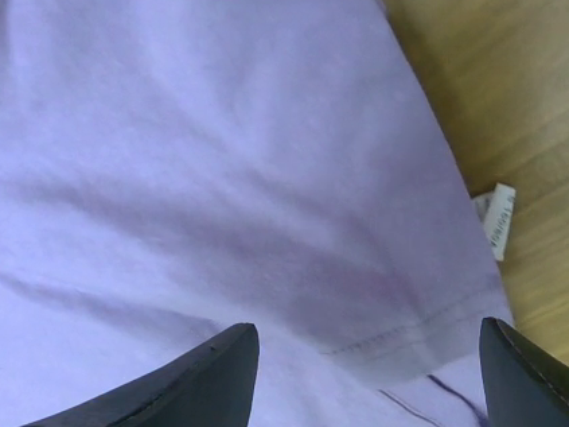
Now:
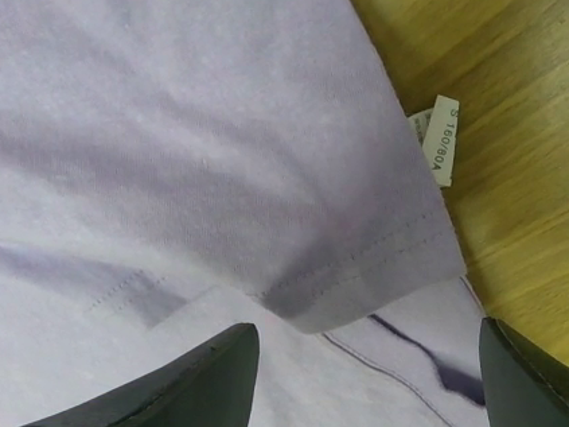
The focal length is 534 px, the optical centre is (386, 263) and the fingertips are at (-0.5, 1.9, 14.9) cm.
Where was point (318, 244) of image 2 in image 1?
[386, 310]
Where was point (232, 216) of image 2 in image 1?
[309, 281]
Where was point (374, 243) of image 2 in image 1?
[438, 312]
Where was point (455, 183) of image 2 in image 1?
[507, 258]
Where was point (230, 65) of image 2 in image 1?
[318, 151]
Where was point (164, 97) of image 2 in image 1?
[254, 174]
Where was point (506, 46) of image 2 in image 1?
[560, 145]
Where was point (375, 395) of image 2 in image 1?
out of view
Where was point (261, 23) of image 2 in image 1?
[350, 119]
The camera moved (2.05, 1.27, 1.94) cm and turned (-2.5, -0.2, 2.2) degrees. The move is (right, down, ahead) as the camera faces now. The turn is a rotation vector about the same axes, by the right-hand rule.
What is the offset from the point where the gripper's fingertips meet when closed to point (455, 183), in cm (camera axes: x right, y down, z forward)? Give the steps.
Match in image 1: (507, 258)
Lens distortion: small
Corrected for the turn = (507, 258) rotated by (2.5, 0.2, -2.2) degrees = (508, 230)
Disparity in x = 508 − 455 = 53 px
Pixels from centre = 508 − 386 = 122 px
Depth = (focal length × move right − pixels from centre × move ahead) / disparity = (534 × 2.05 − 122 × 1.94) / 53 = (1094.7 − 236.68) / 53 = 858.02 / 53 = 16.2 cm
Right of the camera = (x − centre x) × depth / focal length = (455 − 386) × 16.2 / 534 = 2.1 cm
Down from the camera = (y − centre y) × depth / focal length = (183 − 263) × 16.2 / 534 = -2.4 cm
From the fingertips = (right, down, depth) − fingertips = (2.1, -2.4, 16.2) − (-0.5, 1.9, 14.9) = (2.6, -4.3, 1.3) cm
Between the fingers? no
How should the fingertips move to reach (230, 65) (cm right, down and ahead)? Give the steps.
Match in image 1: (318, 151)
Lens distortion: small
Corrected for the turn = (318, 151) rotated by (2.5, 0.2, -2.2) degrees = (314, 129)
Disparity in x = 314 − 230 = 84 px
Pixels from centre = 314 − 386 = -72 px
Depth = (focal length × move right − pixels from centre × move ahead) / disparity = (534 × 2.05 − (-72) × 1.94) / 84 = (1094.7 − (-139.68)) / 84 = 1234.38 / 84 = 14.7 cm
Right of the camera = (x − centre x) × depth / focal length = (230 − 386) × 14.7 / 534 = -4.3 cm
Down from the camera = (y − centre y) × depth / focal length = (65 − 263) × 14.7 / 534 = -5.5 cm
From the fingertips = (right, down, depth) − fingertips = (-4.3, -5.5, 14.7) − (-0.5, 1.9, 14.9) = (-3.8, -7.4, -0.2) cm
Between the fingers? no
